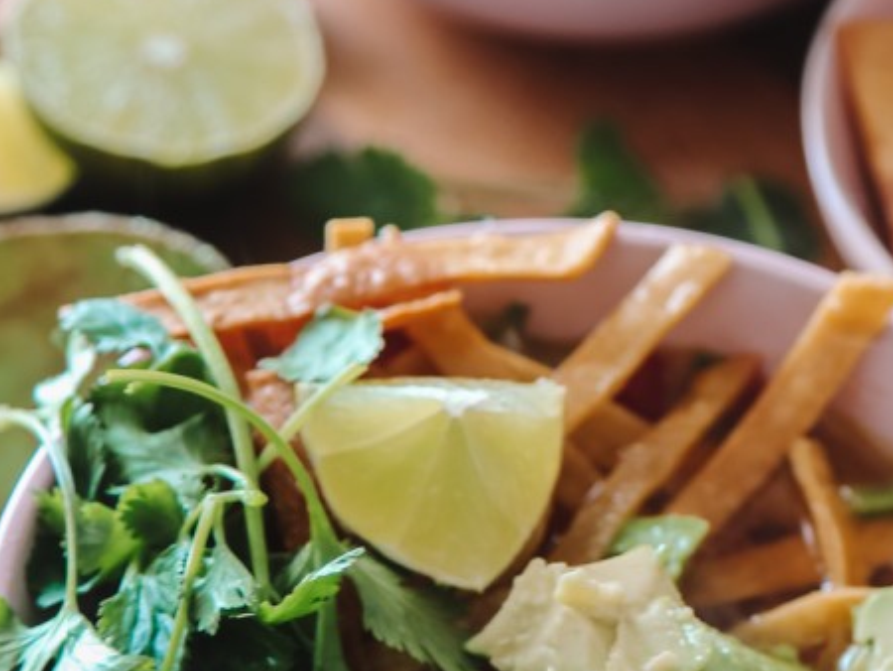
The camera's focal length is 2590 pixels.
More than 6 centimetres wide: is that true of the lime wedge located at (x=439, y=469)? (Y/N)
N
